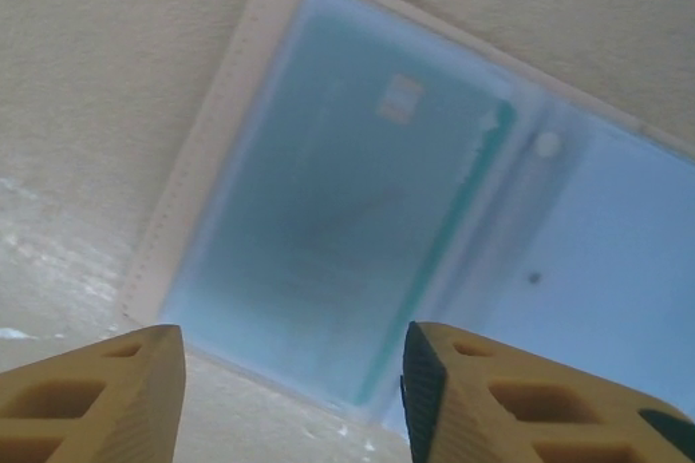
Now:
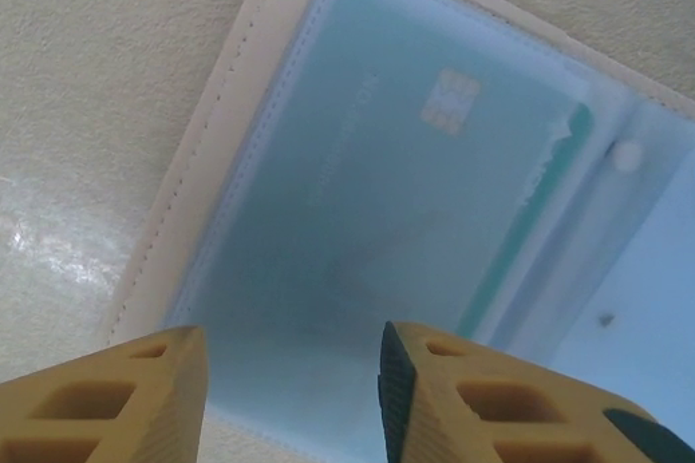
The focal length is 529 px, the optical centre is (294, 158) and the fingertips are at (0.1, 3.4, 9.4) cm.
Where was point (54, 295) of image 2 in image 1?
[87, 257]
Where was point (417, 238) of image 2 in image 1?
[375, 208]
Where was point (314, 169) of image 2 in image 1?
[293, 153]
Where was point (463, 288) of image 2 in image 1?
[415, 249]
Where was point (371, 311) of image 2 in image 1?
[341, 270]
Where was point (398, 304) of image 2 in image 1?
[363, 264]
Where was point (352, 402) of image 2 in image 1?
[327, 345]
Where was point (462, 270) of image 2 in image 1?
[414, 235]
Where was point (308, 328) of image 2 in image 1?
[290, 282]
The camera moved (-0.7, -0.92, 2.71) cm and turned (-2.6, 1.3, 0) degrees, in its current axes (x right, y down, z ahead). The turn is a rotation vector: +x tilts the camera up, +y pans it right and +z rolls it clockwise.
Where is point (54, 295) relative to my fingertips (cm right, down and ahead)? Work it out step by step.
Match in image 1: (87, 257)
Lens distortion: small
Corrected for the turn = (87, 257) rotated by (2.6, -1.3, 0) degrees = (75, 233)
Shift in y = 233 - 295 = -62 px
Pixels from centre = 233 - 158 = 75 px
Depth = (focal length * move down - pixels from centre * move ahead) / shift = (529 * (-0.92) - 75 * 2.71) / (-62) = (-486.68 - 203.25) / (-62) = -689.93 / (-62) = 11.1 cm
Right of the camera = (x - centre x) * depth / focal length = (54 - 294) * 11.1 / 529 = -5.0 cm
Down from the camera = (y - centre y) * depth / focal length = (295 - 158) * 11.1 / 529 = 2.9 cm
From the fingertips = (right, down, depth) - fingertips = (-5.0, 2.9, 11.1) - (0.1, 3.4, 9.4) = (-5.1, -0.5, 1.7) cm
Would the fingertips close on that exact spot? no
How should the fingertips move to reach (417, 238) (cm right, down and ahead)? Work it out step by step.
Match in image 1: (375, 208)
Lens distortion: small
Corrected for the turn = (375, 208) rotated by (2.6, -1.3, 0) degrees = (363, 184)
Shift in x = 363 - 417 = -54 px
Pixels from centre = 363 - 294 = 69 px
Depth = (focal length * move right - pixels from centre * move ahead) / shift = (529 * (-0.7) - 69 * 2.71) / (-54) = (-370.3 - 186.99) / (-54) = -557.29 / (-54) = 10.3 cm
Right of the camera = (x - centre x) * depth / focal length = (417 - 294) * 10.3 / 529 = 2.4 cm
Down from the camera = (y - centre y) * depth / focal length = (238 - 158) * 10.3 / 529 = 1.6 cm
From the fingertips = (right, down, depth) - fingertips = (2.4, 1.6, 10.3) - (0.1, 3.4, 9.4) = (2.3, -1.8, 0.9) cm
Would the fingertips close on that exact spot? no
